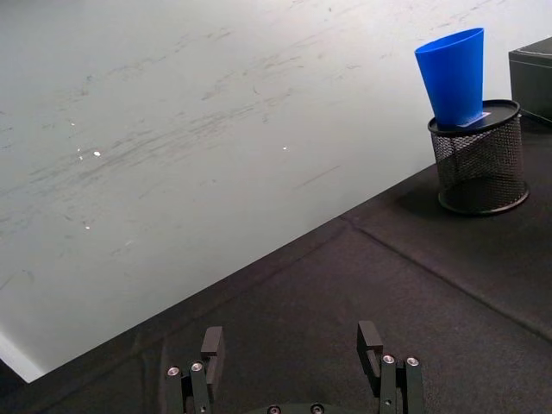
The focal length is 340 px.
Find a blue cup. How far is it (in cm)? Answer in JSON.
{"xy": [449, 60], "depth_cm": 31.8}
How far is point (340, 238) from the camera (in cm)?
41.6
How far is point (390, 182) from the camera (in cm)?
79.4
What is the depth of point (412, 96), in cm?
74.2
